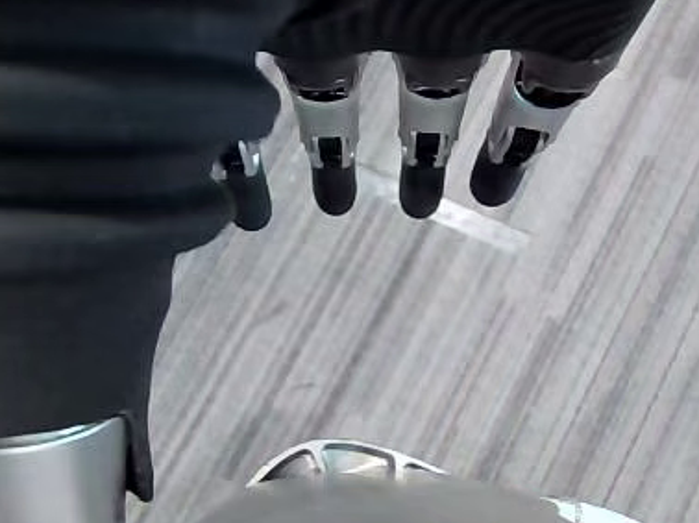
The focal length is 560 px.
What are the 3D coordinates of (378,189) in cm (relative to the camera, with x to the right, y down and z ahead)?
(3.4, -8.3, 68.7)

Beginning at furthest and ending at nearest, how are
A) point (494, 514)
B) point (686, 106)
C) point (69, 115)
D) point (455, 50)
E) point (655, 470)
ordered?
point (686, 106), point (655, 470), point (494, 514), point (455, 50), point (69, 115)

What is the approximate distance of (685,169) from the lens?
0.619 m

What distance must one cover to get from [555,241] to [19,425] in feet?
2.009

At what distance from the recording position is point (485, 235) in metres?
0.636

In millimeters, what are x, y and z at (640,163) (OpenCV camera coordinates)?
(315, -103, 633)

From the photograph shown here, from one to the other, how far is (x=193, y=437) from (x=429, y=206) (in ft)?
1.771

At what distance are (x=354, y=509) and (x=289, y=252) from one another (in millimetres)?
584

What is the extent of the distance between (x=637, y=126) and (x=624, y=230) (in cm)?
12.6

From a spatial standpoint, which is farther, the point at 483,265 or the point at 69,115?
the point at 483,265

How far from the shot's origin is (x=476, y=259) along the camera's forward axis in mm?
626

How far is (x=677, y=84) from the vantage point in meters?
0.661

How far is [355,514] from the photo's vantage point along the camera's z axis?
97 mm

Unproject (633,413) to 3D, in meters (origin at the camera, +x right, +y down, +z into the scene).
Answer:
(0.276, 0.147, 0.528)

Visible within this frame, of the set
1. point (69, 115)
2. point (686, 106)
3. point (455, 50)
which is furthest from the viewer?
point (686, 106)

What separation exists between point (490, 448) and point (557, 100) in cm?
49.0

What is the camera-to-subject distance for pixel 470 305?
606mm

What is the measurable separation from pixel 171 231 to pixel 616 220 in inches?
24.68

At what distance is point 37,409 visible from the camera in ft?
0.210

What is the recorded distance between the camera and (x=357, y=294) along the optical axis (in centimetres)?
63.8

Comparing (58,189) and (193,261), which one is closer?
(58,189)

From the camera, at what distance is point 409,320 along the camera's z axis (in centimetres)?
61.3

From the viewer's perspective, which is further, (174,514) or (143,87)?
(174,514)
